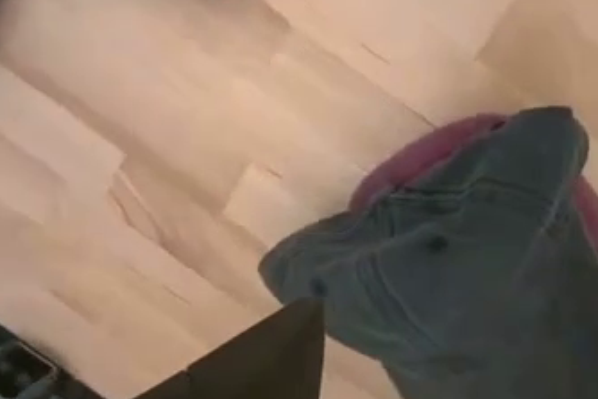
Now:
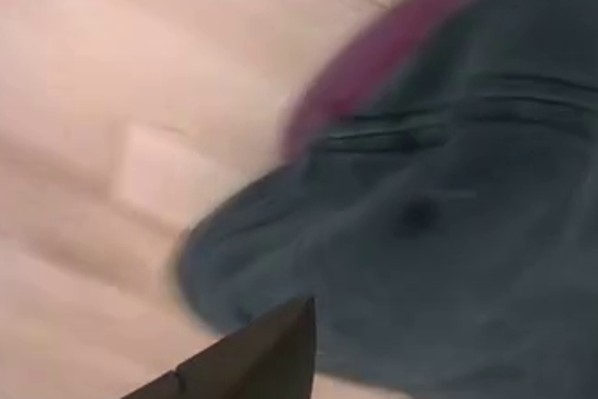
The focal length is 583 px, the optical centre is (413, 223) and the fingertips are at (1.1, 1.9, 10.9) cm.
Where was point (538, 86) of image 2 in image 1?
[515, 190]
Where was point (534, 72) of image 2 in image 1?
[515, 182]
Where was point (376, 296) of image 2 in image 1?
[401, 288]
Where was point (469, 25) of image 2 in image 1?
[481, 150]
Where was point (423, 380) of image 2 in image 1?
[404, 359]
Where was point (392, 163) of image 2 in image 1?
[423, 218]
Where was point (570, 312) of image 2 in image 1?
[513, 326]
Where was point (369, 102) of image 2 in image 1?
[417, 181]
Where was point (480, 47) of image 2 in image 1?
[486, 162]
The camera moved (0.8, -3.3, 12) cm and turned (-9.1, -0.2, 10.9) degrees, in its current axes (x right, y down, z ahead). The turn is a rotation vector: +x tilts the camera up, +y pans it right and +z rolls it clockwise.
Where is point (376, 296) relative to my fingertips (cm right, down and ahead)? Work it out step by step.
Same point in image 1: (401, 288)
Lens distortion: small
Without the rotation = (401, 288) rotated by (9.1, 0.2, -10.9) degrees = (407, 197)
Shift in y = 197 - 296 = -99 px
Pixels from centre = 197 - 223 = -26 px
Depth = (focal length · move down - pixels from centre · move ahead) / shift = (583 · (-3.3) - (-26) · 12) / (-99) = (-1923.9 - (-312)) / (-99) = -1611.9 / (-99) = 16.3 cm
Right of the camera = (x - centre x) · depth / focal length = (376 - 413) · 16.3 / 583 = -1.0 cm
Down from the camera = (y - centre y) · depth / focal length = (296 - 223) · 16.3 / 583 = 2.0 cm
Offset = (right, down, depth) - fingertips = (-1.0, 2.0, 16.3) - (1.1, 1.9, 10.9) = (-2.1, 0.1, 5.4) cm
Between the fingers? no
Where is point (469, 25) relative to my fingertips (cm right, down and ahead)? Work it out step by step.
Same point in image 1: (481, 150)
Lens distortion: small, but the point shifts too little to triangulate reliably
Depth by eye ≈ 16.6 cm
Right of the camera = (x - centre x) · depth / focal length = (469 - 413) · 16.6 / 583 = 1.6 cm
Down from the camera = (y - centre y) · depth / focal length = (25 - 223) · 16.6 / 583 = -5.6 cm
Offset = (right, down, depth) - fingertips = (1.6, -5.6, 16.6) - (1.1, 1.9, 10.9) = (0.5, -7.5, 5.7) cm
Between the fingers? no
